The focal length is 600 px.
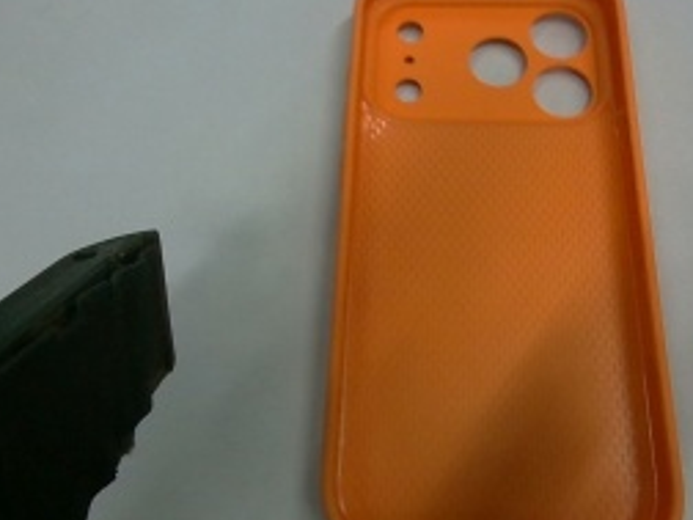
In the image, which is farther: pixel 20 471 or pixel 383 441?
pixel 383 441

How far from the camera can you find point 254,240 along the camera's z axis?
159 mm

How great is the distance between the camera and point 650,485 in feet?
0.411

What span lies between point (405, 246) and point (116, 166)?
8.4 cm

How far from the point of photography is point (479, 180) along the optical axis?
0.155 m

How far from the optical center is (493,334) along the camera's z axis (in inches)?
5.57

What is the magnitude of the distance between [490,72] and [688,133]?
2.26 inches

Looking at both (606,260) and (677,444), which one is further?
(606,260)

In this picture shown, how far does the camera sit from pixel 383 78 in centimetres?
16.9

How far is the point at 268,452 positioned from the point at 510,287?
6.9cm

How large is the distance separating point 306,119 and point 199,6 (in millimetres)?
55

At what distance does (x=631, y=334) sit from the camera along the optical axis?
0.449 ft

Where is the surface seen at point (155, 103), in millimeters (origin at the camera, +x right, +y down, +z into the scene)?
(-55, -46, 177)

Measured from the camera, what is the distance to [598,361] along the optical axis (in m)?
0.136

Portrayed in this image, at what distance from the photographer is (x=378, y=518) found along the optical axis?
13.2cm

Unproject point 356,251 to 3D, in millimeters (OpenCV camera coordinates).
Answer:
(3, -2, 152)

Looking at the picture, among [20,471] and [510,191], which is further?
[510,191]

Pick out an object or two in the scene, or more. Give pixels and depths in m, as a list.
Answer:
- case (490, 304): 0.144 m
